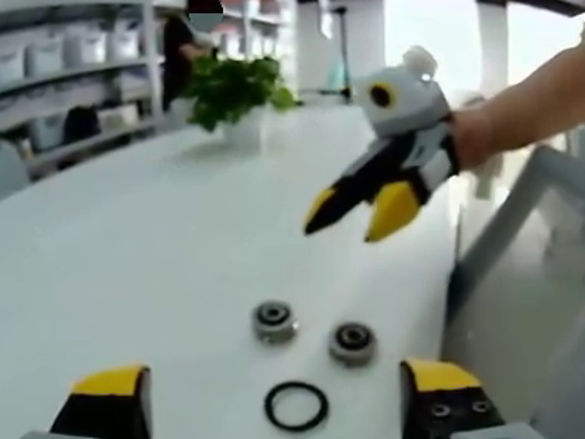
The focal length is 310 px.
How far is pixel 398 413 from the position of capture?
0.197 m

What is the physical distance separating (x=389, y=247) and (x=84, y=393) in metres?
0.392

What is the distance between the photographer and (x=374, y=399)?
211 mm

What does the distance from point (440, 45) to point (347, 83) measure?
3.489m

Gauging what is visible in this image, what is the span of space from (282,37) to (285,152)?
4.295 meters

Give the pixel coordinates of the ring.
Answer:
(297, 408)

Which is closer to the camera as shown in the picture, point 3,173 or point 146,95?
point 3,173

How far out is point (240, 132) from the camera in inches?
36.37

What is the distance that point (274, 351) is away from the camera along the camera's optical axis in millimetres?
262

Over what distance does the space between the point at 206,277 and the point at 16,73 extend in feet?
6.849

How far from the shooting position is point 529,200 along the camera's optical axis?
0.262m

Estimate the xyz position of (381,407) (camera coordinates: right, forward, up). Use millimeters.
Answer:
(72, 205, -144)

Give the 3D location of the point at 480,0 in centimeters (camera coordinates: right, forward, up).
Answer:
(322.6, 356.6, 360.3)

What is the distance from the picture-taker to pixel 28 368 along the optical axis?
0.208m

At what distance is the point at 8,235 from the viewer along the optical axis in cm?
47.5

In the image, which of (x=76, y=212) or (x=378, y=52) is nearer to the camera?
(x=76, y=212)

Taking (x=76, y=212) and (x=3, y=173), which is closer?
(x=76, y=212)

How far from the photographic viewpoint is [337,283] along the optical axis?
34.8cm
